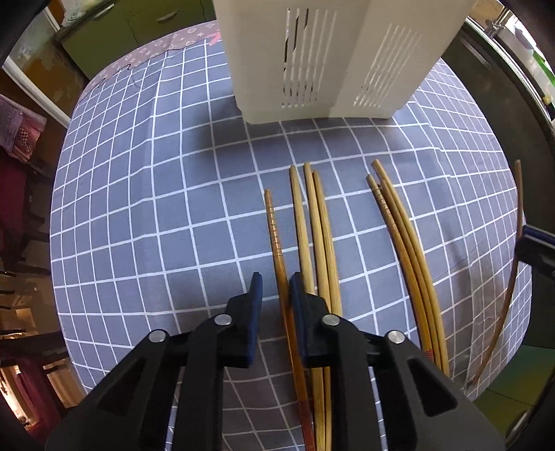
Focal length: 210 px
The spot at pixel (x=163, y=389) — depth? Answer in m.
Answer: 0.05
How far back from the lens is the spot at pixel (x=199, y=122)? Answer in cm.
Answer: 15
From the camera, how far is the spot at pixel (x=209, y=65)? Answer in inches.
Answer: 7
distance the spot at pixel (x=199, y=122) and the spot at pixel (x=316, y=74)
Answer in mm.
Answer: 99
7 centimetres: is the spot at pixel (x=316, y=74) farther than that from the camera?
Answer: Yes
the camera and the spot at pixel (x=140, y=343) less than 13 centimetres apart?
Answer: Yes
